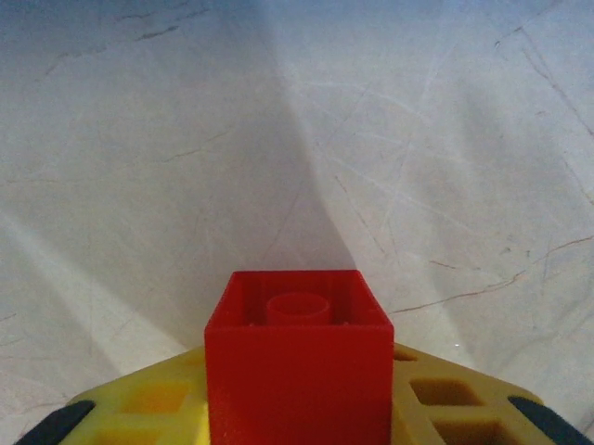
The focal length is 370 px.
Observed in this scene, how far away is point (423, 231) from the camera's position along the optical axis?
8.9cm

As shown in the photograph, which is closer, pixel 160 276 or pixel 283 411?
pixel 283 411

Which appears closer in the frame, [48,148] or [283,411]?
[283,411]

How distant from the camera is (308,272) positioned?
0.292ft

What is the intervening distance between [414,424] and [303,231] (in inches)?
1.84

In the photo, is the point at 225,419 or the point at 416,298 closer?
the point at 225,419

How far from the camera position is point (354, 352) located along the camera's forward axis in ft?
0.200

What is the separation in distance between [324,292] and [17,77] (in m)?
0.087

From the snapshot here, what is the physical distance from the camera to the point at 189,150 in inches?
3.36

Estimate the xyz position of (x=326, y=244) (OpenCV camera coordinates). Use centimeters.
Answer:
(0.8, 0.5, 8.9)

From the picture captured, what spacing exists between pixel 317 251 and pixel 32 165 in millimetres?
71

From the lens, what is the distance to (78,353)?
95 mm

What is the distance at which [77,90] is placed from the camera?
0.083 metres

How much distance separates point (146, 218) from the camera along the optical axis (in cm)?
8.8

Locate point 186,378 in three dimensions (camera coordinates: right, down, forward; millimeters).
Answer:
(-21, 30, 71)

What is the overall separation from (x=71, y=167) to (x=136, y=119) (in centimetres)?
2.0

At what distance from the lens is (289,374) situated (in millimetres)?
61
